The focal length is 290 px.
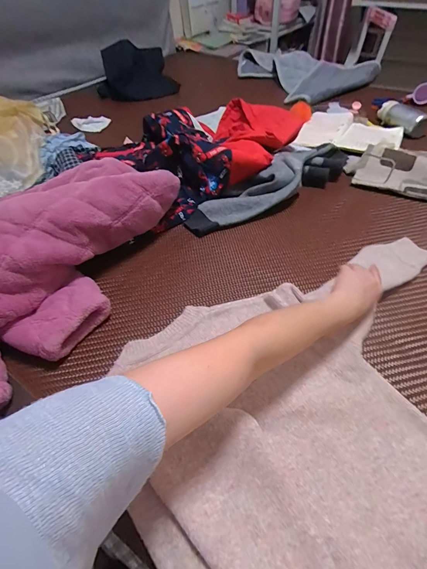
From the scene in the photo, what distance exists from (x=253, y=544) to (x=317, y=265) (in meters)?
0.484

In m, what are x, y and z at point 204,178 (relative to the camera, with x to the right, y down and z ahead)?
(-0.023, -0.264, 0.731)

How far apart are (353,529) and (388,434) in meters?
0.126

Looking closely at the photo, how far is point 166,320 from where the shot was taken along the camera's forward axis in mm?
541

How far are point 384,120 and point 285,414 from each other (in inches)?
45.99

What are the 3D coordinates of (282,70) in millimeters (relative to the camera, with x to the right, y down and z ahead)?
(347, -1071, 1473)

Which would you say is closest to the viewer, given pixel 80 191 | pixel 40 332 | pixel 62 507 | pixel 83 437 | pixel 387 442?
pixel 62 507

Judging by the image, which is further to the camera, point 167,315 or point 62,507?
point 167,315

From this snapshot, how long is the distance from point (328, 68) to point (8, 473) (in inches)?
77.08

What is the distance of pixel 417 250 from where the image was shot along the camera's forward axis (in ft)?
2.020

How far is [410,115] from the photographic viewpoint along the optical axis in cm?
100.4

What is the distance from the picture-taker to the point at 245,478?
35.9 cm

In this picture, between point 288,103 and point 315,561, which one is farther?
point 288,103

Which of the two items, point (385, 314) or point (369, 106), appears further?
point (369, 106)

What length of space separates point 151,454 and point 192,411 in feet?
0.162

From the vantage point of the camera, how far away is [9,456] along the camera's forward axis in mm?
170

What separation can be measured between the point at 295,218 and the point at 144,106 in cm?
96.0

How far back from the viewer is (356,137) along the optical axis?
3.392 ft

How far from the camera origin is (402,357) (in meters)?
0.487

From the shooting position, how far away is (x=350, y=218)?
724 mm

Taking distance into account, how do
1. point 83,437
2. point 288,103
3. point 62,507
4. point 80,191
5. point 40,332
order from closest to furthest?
point 62,507
point 83,437
point 40,332
point 80,191
point 288,103

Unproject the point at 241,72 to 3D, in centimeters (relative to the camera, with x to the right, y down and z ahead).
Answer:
(14.7, -112.6, 156.0)

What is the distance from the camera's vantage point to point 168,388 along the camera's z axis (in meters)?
0.260
